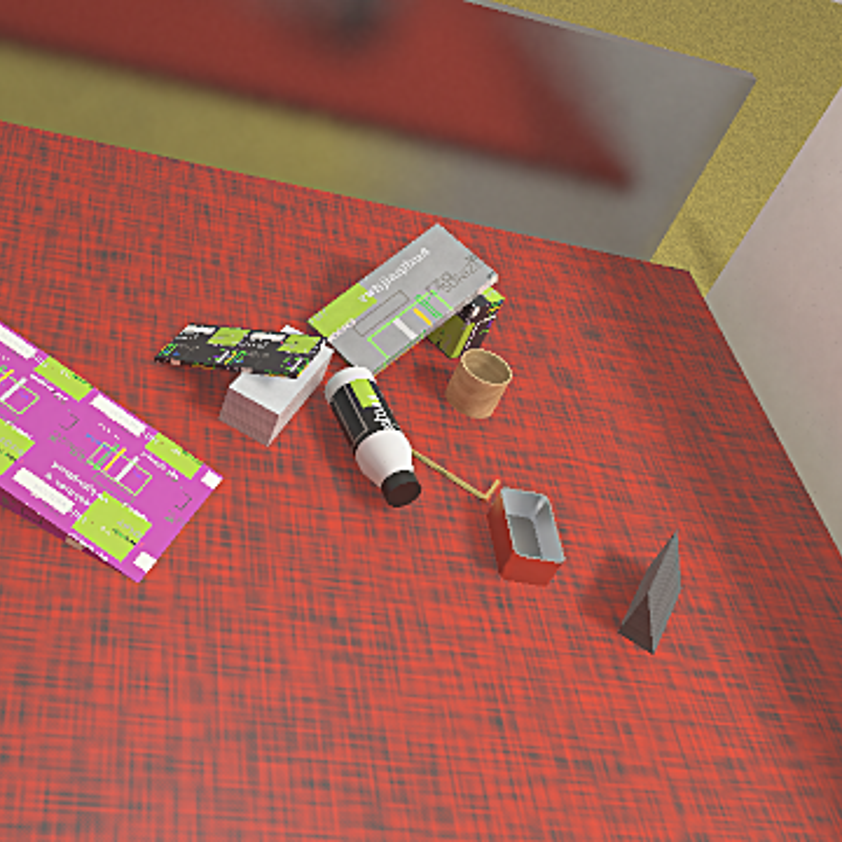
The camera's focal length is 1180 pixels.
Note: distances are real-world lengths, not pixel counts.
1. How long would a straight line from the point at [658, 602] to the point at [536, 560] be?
approx. 10cm
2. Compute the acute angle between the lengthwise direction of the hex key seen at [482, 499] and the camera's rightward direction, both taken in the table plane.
approx. 27°
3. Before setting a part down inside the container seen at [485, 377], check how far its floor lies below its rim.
approx. 4cm
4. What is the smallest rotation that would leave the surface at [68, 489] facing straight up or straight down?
approx. 9°
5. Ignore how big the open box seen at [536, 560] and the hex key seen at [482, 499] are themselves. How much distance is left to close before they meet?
approx. 1cm
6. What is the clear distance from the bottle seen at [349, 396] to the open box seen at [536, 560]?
approx. 7cm
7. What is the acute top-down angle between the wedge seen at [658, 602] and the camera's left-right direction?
approx. 64°
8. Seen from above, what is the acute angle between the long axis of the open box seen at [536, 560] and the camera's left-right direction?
approx. 83°
